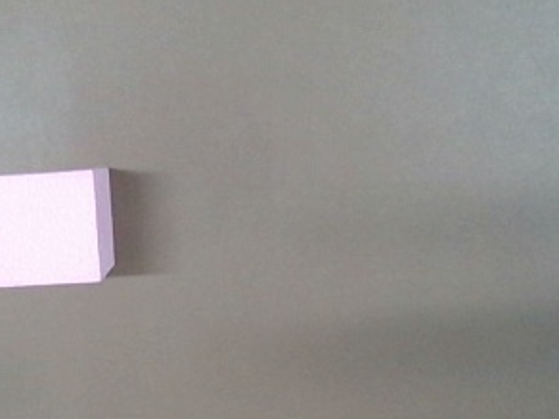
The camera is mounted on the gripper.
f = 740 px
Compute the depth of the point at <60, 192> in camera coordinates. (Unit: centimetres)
38.3 cm
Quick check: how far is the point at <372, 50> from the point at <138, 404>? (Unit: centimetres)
26.0 cm
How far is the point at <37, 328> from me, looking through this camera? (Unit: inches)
17.6 in
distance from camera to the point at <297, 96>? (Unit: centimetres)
45.5 cm
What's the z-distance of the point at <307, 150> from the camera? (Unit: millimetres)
457 mm
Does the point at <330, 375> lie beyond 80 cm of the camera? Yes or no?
No
